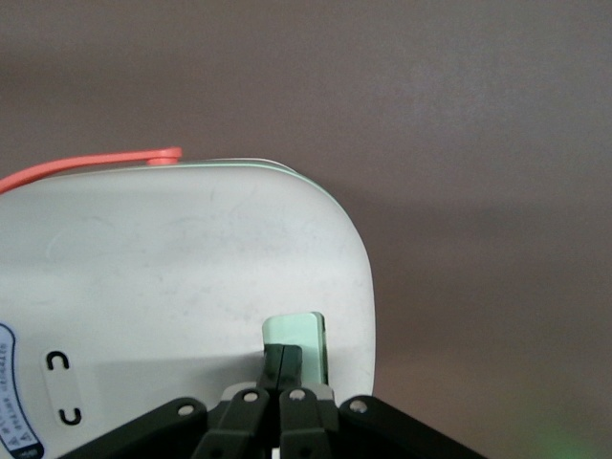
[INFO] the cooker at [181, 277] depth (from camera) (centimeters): 14.2
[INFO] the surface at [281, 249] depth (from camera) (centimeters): 14.4
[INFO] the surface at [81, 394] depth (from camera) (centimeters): 15.0
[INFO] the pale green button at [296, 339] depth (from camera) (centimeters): 15.1
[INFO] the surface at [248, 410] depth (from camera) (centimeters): 10.1
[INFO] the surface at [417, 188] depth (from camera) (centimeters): 33.0
